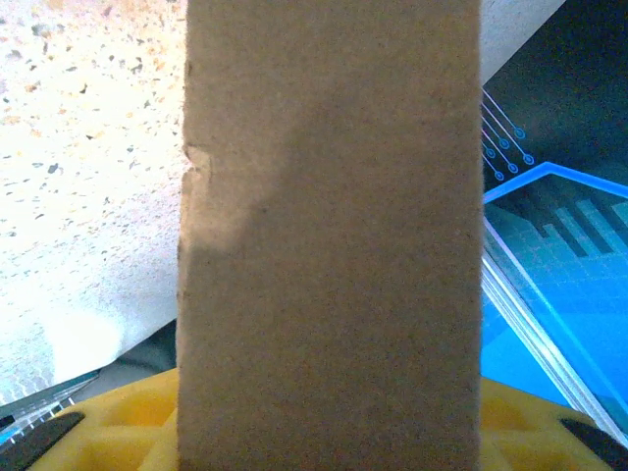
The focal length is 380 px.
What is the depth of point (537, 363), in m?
0.78
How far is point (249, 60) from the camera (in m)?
0.05
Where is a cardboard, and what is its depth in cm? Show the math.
Location: (328, 338)
Edges: (181, 235), (480, 235)
Span in the image = 480 − 181 = 299 px
Real span ≈ 4.0 cm
Depth = focal length × real span ÷ span in the image = 380 × 4.0 ÷ 299 = 5.1 cm
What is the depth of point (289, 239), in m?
0.05
